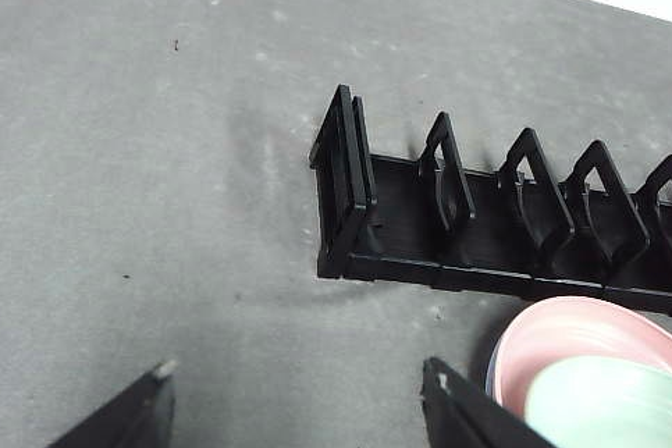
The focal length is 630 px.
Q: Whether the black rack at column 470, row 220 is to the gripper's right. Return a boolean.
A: true
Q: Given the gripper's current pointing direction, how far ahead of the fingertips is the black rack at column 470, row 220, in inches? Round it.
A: around 12in
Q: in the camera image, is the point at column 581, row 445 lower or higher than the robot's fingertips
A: lower
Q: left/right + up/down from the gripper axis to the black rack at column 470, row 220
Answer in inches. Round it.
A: right 4in and down 3in
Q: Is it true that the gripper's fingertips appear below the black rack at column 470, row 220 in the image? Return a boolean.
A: true
